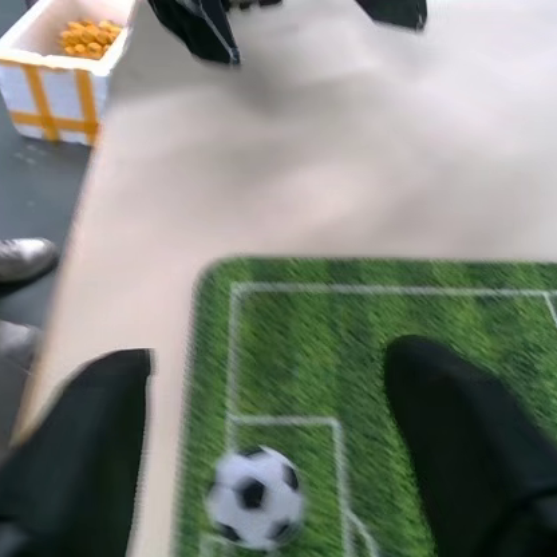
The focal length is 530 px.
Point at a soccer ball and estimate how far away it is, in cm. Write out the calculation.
Position in the image: (253, 502)
Edge pixels: (242, 451), (266, 549)
Span in pixels = sqrt((266 - 242)^2 + (549 - 451)^2) = 101 px
Physical span: about 2.2 cm
Distance from the camera = focal length * physical span / span in pixels = 530 * 2.2 / 101 = 11.5 cm
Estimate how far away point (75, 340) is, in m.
0.164
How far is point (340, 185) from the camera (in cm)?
20.6
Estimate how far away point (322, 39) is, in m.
0.271
